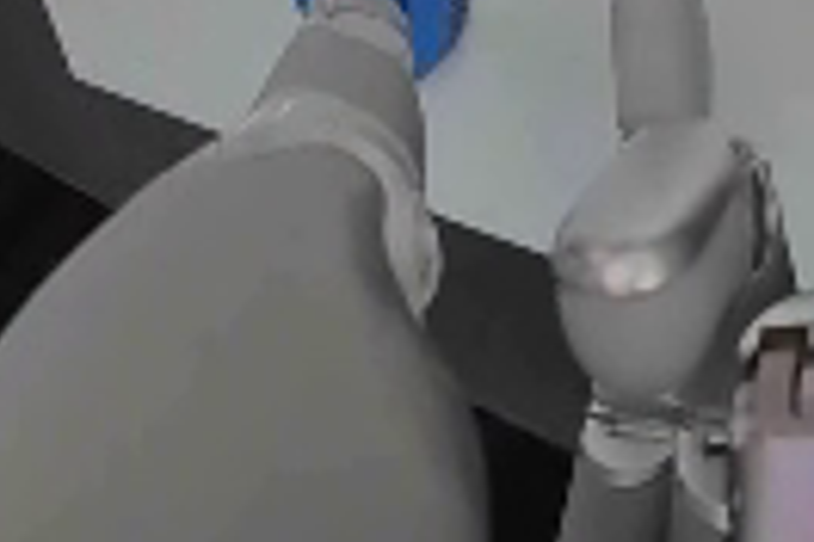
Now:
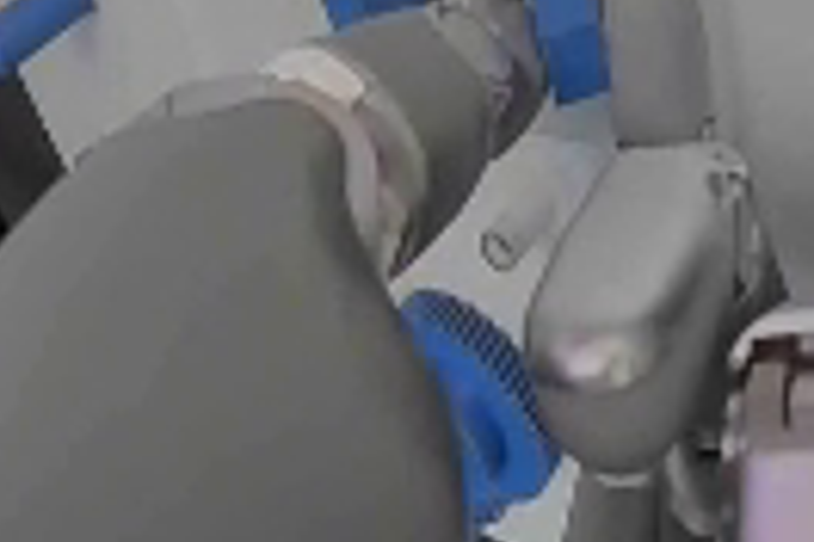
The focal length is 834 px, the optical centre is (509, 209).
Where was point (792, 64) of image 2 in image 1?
out of view
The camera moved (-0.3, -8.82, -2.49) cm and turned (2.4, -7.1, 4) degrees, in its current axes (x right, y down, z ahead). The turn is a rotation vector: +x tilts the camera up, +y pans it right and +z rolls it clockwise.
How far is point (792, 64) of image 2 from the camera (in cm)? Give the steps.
Match in image 1: out of view, so can't triangulate
Depth by eye: about 13.0 cm
